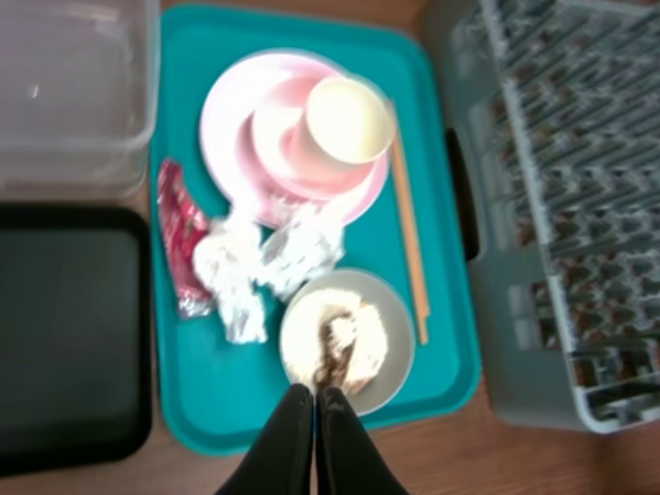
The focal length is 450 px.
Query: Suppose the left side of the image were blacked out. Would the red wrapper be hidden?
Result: yes
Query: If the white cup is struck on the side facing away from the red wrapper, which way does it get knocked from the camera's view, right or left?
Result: left
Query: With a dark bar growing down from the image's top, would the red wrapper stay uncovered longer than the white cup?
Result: yes
